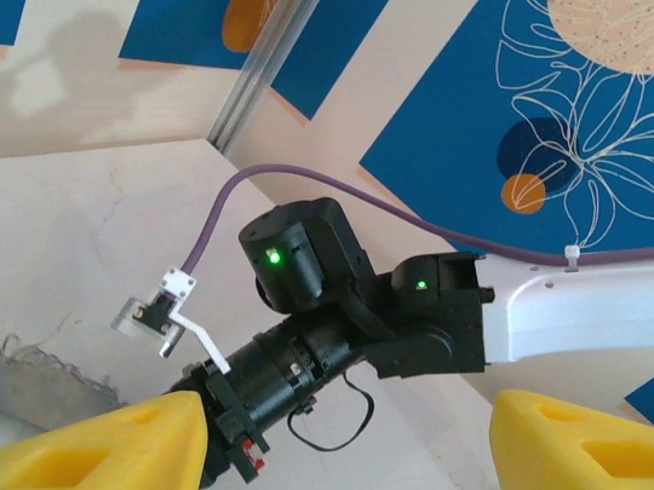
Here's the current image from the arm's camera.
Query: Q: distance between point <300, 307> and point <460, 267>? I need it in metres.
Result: About 0.110 metres.
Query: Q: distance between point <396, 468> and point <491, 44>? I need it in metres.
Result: About 0.567 metres.
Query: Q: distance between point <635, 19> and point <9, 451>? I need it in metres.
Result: About 0.736 metres.
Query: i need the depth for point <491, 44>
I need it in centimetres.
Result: About 65.6 centimetres.
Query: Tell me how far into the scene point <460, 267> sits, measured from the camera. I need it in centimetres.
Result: About 31.7 centimetres.
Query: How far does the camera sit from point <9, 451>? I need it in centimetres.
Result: About 7.1 centimetres.
